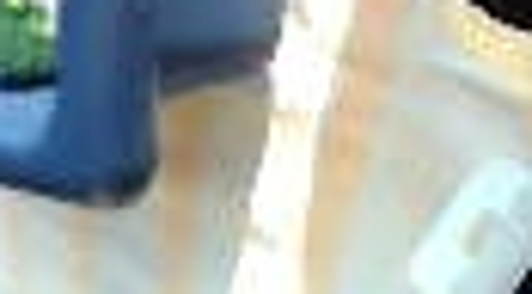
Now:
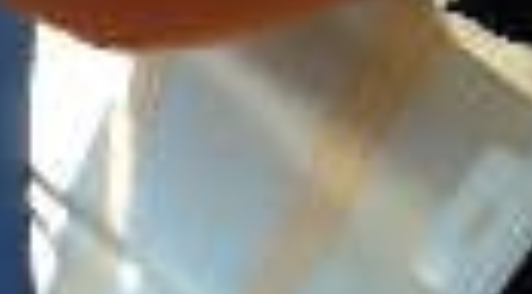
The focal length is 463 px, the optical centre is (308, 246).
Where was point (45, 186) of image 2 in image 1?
out of view
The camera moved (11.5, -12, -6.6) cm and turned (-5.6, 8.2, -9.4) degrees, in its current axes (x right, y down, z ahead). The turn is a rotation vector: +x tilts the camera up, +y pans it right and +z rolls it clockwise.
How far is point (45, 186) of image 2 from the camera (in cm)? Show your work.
In image 1: out of view, so can't triangulate
Depth by eye ~ 16.6 cm
